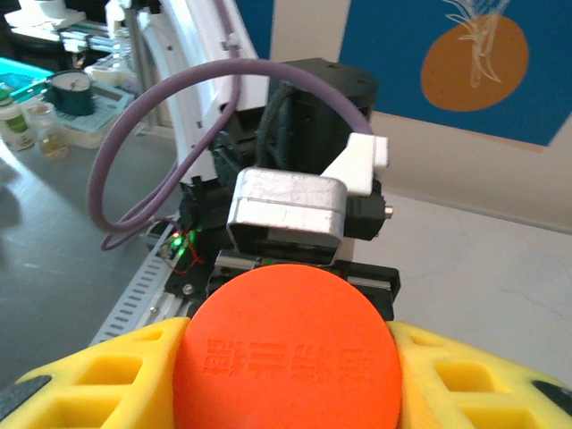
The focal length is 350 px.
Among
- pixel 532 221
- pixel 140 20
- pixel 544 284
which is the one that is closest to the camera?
pixel 140 20

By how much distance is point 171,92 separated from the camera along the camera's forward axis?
15.0cm

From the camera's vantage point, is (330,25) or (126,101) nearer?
(330,25)

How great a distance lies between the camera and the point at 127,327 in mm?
445

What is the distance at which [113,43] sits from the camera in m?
1.016

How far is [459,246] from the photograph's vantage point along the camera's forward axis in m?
0.614

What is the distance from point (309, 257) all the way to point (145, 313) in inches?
15.47

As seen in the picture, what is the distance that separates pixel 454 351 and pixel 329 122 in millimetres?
151

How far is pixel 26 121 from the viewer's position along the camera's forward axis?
644 mm

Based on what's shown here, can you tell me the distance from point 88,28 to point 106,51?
0.137 meters

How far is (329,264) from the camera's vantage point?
142mm

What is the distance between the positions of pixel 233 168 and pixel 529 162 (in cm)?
65.6

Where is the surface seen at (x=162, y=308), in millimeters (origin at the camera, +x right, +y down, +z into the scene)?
(-163, 126, 468)

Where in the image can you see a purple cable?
(108, 149)

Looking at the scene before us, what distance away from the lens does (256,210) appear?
0.394 feet

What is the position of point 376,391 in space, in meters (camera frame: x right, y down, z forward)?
(0.017, 0.032, 0.063)

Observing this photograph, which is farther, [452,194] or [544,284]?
[452,194]

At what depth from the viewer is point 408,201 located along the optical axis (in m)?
0.686
